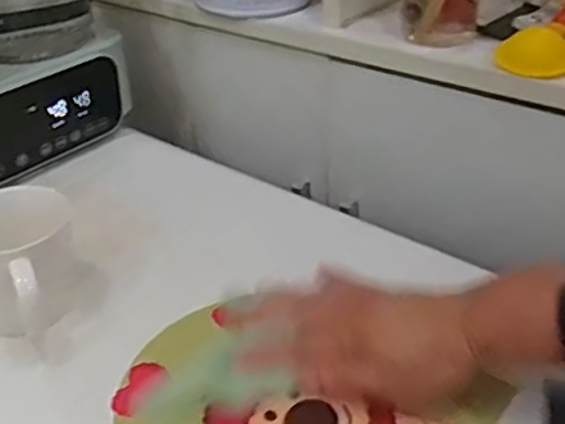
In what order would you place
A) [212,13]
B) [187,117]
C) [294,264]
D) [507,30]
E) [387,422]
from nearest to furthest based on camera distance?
[387,422] → [294,264] → [507,30] → [212,13] → [187,117]

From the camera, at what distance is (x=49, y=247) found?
1.714 feet

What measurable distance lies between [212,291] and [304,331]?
95 millimetres

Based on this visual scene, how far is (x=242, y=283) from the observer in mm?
574

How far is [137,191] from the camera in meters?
0.705

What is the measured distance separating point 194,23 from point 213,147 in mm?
161

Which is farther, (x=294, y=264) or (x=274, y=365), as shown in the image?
(x=294, y=264)

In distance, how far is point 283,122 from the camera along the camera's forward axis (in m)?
0.809

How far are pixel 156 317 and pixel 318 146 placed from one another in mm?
310

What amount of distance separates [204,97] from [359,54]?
23.5 cm

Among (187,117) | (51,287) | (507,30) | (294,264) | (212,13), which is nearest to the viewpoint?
(51,287)

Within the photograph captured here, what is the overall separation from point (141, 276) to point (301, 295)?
141mm

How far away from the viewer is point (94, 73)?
2.471 ft

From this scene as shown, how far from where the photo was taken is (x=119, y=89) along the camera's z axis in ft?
2.584

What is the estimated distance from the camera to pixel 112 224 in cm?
66.1

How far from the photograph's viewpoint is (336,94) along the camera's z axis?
0.740 metres

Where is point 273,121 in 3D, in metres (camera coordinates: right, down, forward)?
(-0.010, -0.102, 0.819)

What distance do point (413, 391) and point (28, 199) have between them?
0.299m

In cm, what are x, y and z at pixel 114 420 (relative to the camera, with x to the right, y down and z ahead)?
(-10.4, 12.8, 46.9)

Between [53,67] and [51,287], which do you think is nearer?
[51,287]

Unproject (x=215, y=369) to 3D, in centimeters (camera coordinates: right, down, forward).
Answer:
(-4.5, 10.2, 50.2)

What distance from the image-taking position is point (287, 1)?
0.750 metres

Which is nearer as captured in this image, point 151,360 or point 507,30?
point 151,360
